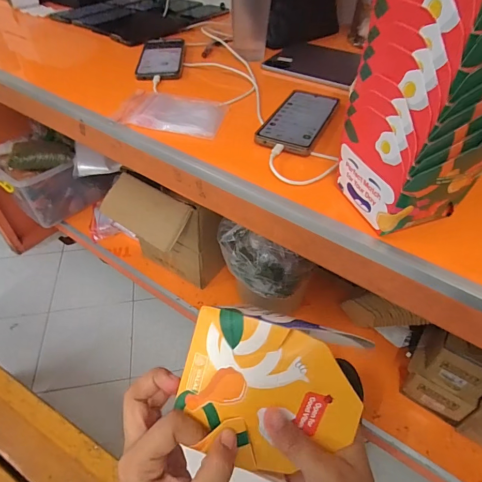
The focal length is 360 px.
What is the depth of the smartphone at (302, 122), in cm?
51.3
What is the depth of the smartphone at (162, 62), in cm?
68.3
